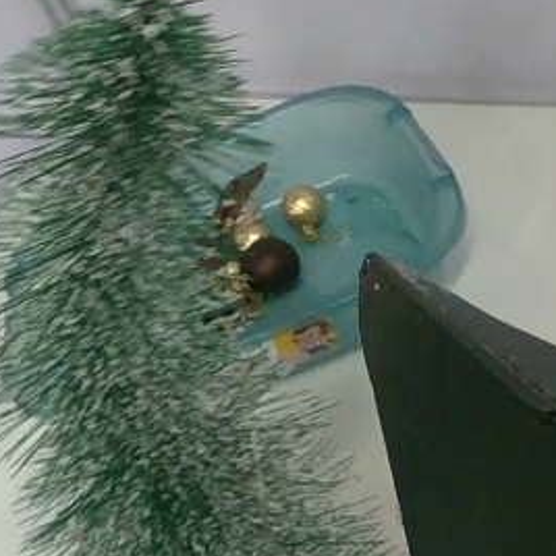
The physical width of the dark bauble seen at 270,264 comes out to 43mm.
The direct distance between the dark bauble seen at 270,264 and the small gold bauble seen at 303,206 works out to 75mm.
